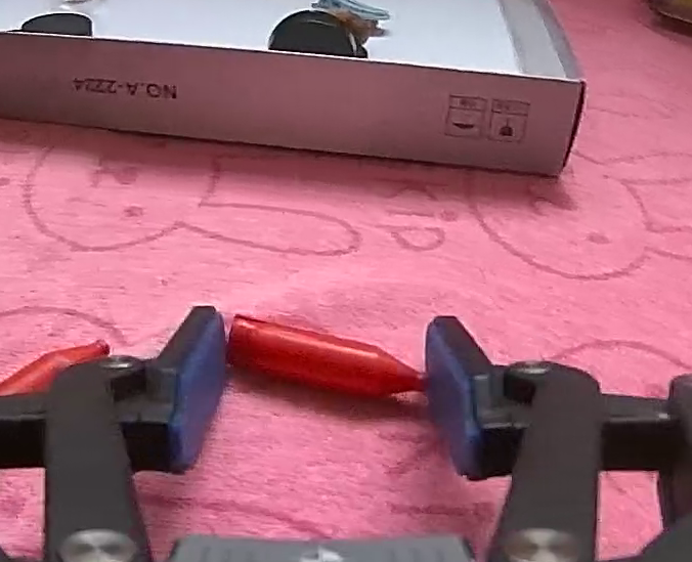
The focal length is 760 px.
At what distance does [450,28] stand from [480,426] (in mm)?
296

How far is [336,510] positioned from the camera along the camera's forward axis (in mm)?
147

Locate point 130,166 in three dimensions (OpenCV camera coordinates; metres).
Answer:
(-0.070, -0.036, 0.241)

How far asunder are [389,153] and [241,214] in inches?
2.29

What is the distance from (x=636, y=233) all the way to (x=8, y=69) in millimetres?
220

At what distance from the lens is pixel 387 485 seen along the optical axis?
0.501ft

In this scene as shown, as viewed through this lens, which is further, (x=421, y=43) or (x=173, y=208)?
(x=421, y=43)

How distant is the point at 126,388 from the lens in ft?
0.35

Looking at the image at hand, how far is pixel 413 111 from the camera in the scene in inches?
9.52

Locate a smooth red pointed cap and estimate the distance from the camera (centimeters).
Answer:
(318, 361), 16.4 centimeters

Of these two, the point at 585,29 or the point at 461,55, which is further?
the point at 585,29

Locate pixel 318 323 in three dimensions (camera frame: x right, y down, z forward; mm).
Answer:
(-7, 11, 191)

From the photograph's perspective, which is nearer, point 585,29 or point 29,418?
point 29,418

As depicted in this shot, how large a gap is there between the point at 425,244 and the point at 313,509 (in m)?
0.10

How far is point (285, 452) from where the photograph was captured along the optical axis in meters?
0.16

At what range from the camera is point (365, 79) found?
0.24m

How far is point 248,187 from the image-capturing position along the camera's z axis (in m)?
0.24

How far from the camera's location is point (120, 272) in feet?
0.65
